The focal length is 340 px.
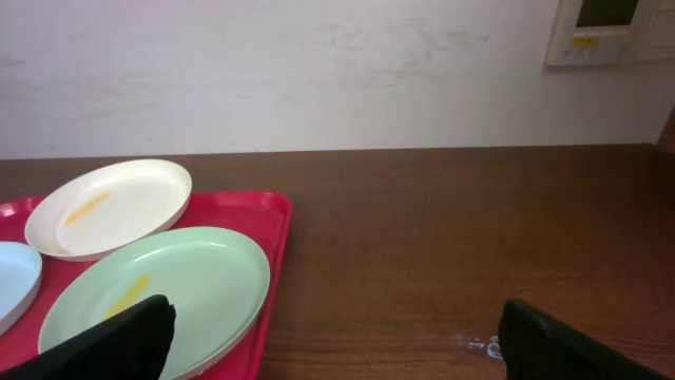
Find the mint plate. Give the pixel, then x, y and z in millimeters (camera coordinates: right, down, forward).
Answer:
[200,283], at (-132, 94, 337)

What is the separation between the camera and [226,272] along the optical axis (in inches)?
13.64

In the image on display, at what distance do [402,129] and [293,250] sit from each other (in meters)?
0.331

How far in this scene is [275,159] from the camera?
598 millimetres

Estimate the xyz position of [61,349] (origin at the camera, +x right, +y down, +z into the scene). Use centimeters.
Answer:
(-5.1, 3.0, 6.4)

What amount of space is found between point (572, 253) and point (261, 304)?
1.073 ft

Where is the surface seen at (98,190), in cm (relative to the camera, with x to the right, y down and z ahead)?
(-32.8, 0.3, 47.2)

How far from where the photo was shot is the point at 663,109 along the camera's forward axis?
589 millimetres

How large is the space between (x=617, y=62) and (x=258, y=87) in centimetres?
58.8

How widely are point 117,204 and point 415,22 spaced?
0.502 m

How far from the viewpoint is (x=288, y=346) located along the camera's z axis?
27.8 cm

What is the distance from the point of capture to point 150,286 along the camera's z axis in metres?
0.335

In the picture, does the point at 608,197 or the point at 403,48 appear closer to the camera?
the point at 608,197

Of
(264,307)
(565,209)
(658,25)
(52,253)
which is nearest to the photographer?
(264,307)

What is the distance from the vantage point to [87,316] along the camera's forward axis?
0.299 metres

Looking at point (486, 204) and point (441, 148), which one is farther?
point (441, 148)

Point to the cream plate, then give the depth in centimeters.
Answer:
[110,207], 44.6 centimeters

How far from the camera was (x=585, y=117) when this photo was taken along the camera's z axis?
0.597m

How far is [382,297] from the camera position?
320 mm
